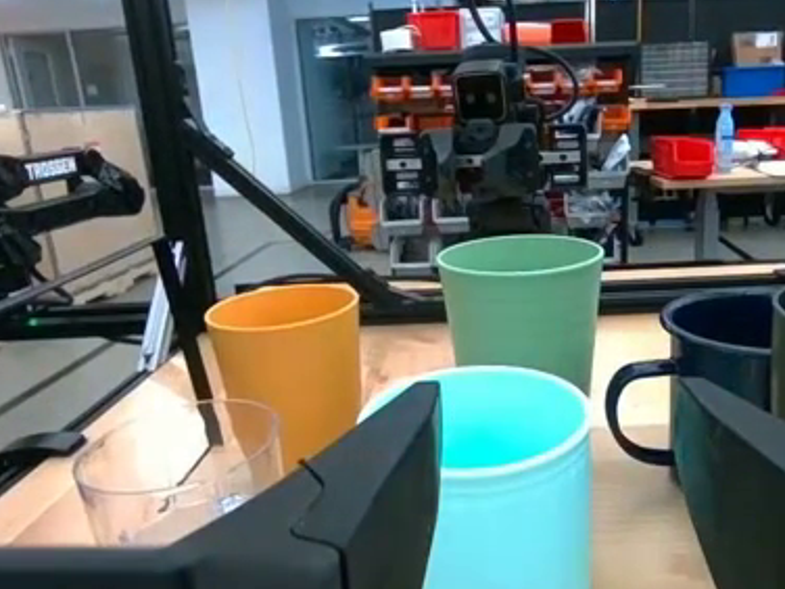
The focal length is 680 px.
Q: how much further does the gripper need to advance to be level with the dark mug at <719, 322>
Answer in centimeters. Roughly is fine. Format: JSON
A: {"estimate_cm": 26}
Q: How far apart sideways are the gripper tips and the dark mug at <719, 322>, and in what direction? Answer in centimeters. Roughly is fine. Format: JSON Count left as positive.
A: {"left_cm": -12}
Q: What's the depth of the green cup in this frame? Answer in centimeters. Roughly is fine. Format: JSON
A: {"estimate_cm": 31}
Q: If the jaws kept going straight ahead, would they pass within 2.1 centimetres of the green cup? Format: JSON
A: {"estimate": false}
